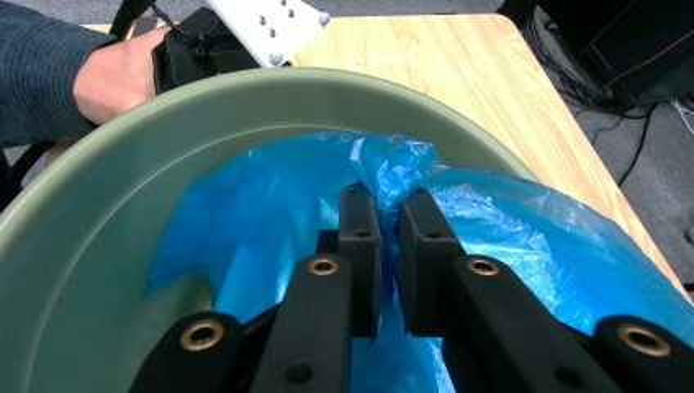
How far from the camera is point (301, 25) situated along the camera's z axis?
0.633ft

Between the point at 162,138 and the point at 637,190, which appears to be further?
the point at 637,190

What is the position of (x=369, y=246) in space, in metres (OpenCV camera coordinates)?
(0.005, 0.010, 0.074)

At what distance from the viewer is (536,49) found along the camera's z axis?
1.395 meters

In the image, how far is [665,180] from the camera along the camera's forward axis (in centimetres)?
131.5

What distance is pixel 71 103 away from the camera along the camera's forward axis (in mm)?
241

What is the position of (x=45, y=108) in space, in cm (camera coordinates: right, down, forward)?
(-20.7, -6.0, 24.2)

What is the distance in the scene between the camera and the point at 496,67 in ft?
1.606

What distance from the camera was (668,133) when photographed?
56.48 inches

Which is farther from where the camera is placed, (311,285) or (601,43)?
(601,43)

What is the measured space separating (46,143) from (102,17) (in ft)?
3.716

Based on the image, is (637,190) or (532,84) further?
(637,190)

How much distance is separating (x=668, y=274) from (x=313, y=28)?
0.453 metres

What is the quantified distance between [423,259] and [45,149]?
37.3cm

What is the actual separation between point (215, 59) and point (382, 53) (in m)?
0.319

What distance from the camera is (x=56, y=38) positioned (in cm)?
23.7

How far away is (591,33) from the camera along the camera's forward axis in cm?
130.8

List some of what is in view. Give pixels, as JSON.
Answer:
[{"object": "blue bag", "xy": [508, 230]}]
